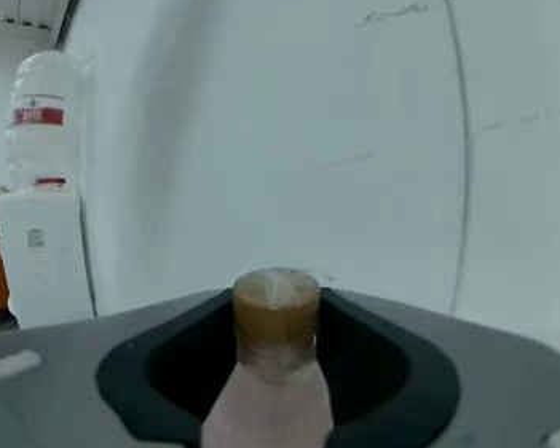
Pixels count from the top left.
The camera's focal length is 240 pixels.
* **closer to viewer the surface at column 147, row 185 vs the surface at column 421, row 24:** The surface at column 421, row 24
* **closer to viewer the surface at column 434, row 141 vs the surface at column 131, row 139:** The surface at column 434, row 141
* **closer to viewer the surface at column 136, row 169 vs the surface at column 80, row 77:** The surface at column 136, row 169
* **depth of the surface at column 425, row 39:** 4 inches
* **Distance (the surface at column 434, row 141, the surface at column 80, row 77):** 41 inches
* **3D distance between the surface at column 421, row 24 and the surface at column 131, row 139:** 17 inches
